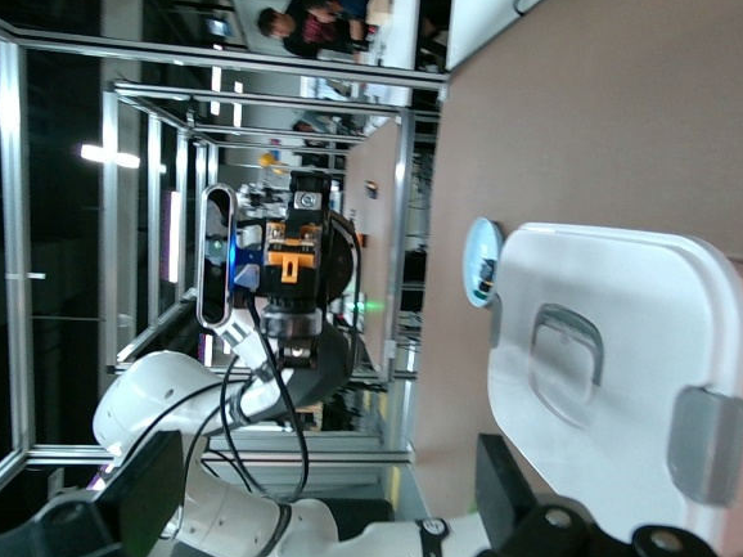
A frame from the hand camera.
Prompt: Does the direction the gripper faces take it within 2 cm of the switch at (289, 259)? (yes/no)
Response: no

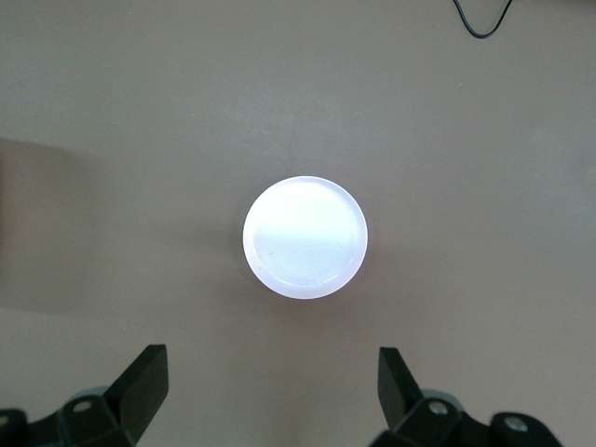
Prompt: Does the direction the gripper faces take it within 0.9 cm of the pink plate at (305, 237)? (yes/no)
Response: no

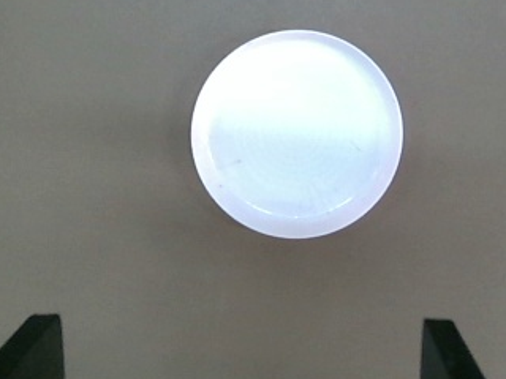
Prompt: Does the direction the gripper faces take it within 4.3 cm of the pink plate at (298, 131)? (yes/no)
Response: yes

